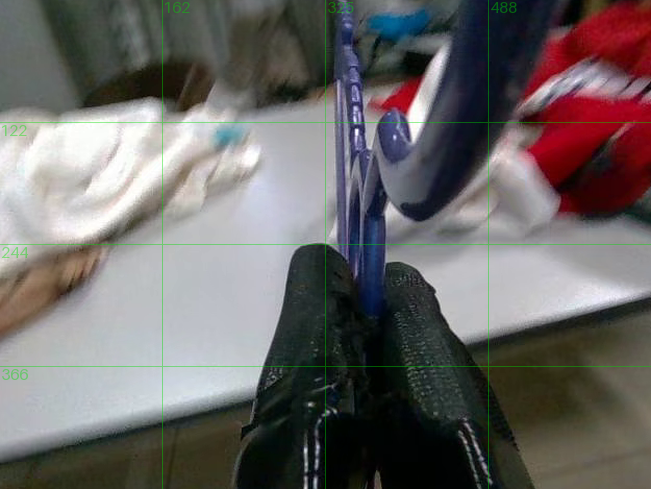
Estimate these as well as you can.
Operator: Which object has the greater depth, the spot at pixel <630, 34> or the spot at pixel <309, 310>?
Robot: spot at pixel <630, 34>
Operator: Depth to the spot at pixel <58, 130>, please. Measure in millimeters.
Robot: 440
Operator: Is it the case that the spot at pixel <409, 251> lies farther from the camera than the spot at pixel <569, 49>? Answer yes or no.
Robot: No
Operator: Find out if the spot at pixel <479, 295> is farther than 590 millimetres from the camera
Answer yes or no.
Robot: No
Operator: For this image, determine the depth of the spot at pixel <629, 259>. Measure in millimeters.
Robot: 298
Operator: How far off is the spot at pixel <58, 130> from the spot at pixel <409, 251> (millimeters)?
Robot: 384
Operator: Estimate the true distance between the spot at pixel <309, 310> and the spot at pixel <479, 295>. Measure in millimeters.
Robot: 247
